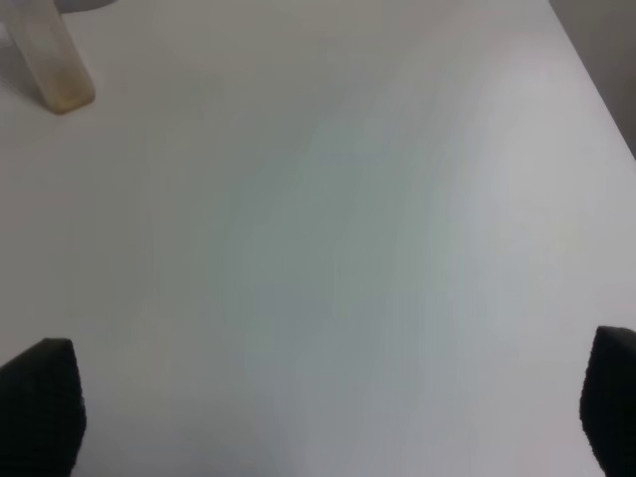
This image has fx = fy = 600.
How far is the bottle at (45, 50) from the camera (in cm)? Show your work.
Actual span ≈ 4.1 cm
Opposite edges: (25, 60), (70, 39)
Apparent span = √((70 - 25)² + (60 - 39)²) = 50 px
Depth = focal length × actual span / apparent span = 600 × 4.1 / 50 = 49.2 cm
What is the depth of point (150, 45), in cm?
62.7
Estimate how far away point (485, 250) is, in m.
0.468
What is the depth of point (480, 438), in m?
0.379
